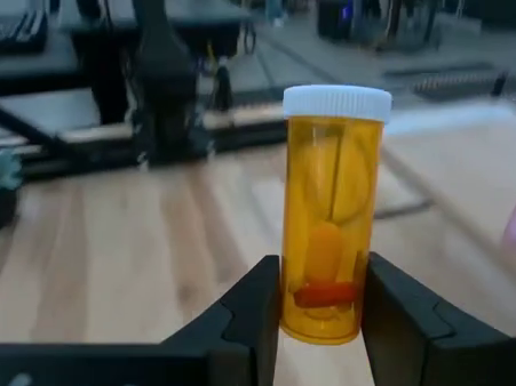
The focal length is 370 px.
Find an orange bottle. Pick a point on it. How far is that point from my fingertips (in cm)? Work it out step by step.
Where the fingertips would meet: at (316, 270), depth ~ 10.9 cm
Orange bottle: at (333, 214), depth ~ 9.1 cm
Ahead = object depth - fingertip depth = 9.1 - 10.9 = -1.8 cm
Right of the fingertips ~ 0.2 cm
Down from the fingertips ~ -1.7 cm
Straight-line distance = sqrt(ahead**2 + right**2 + down**2) = sqrt((-1.8)**2 + 0.2**2 + (-1.7)**2) = 2.5 cm
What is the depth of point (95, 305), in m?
0.371
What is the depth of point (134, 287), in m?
0.391
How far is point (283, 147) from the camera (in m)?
0.655
